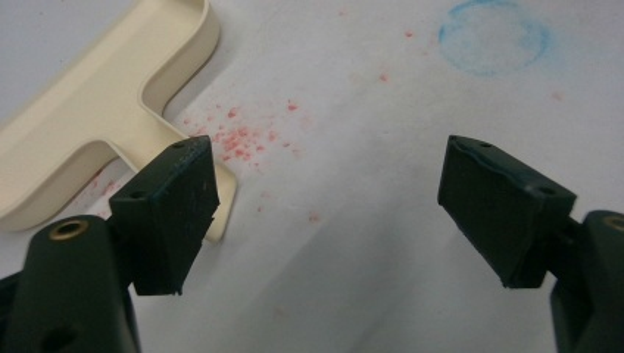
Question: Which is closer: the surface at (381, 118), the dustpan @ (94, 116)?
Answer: The surface at (381, 118)

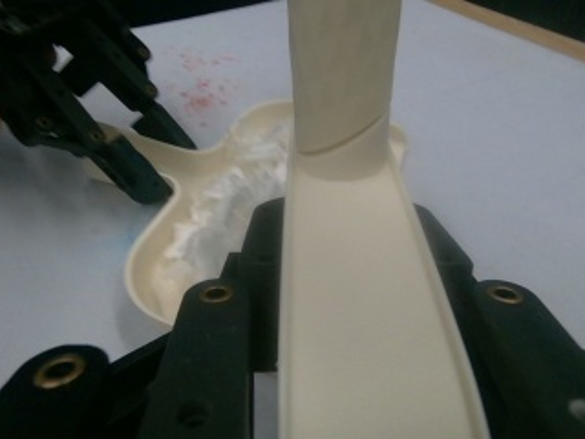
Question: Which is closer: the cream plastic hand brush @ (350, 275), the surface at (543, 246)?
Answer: The cream plastic hand brush @ (350, 275)

